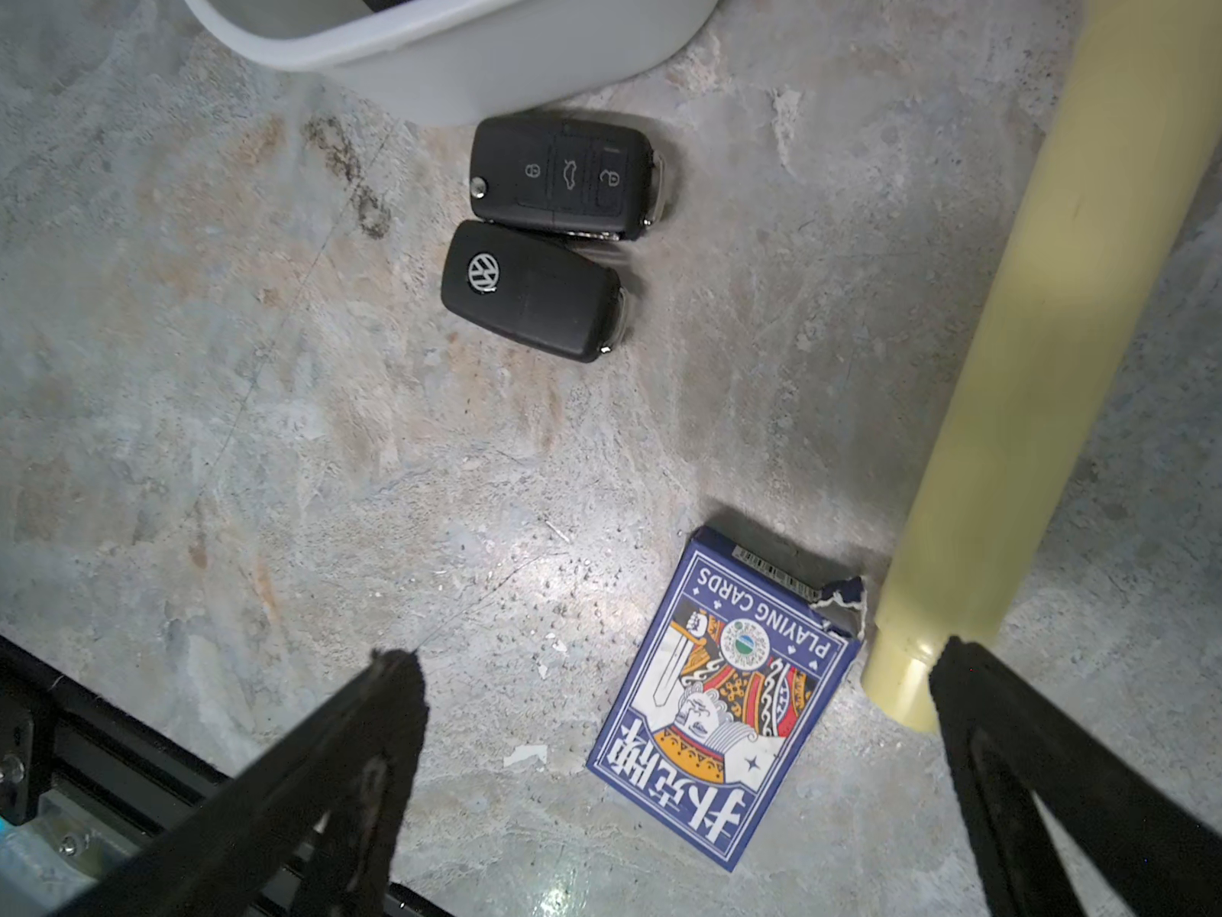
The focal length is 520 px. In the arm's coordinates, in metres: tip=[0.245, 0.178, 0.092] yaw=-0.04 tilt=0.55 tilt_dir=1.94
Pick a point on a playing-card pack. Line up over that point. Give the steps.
Playing-card pack: at (723, 697)
Going straight down, the gripper lands at: (726, 634)
Gap right in the image ~ -0.001 m
Gap up in the image ~ -0.019 m
Image right, in the arm's axes = (cos(yaw), sin(yaw)) = (cos(-0.04), sin(-0.04)) = (0.999, -0.040)
Image up, in the arm's axes = (-sin(yaw), cos(yaw)) = (0.040, 0.999)
Move = gap right * image right + gap up * image up = -0.001 * (0.999, -0.040) + (-0.019) * (0.040, 0.999) = (-0.002, -0.019) m
Goal = tip + move = (0.245, 0.178) + (-0.002, -0.019) = (0.243, 0.159) m
Length of the move = sqrt((-0.002)**2 + (-0.019)**2) = 0.019 m
Already lined up (within 0.02 m)? 0.019 < 0.02, so yes
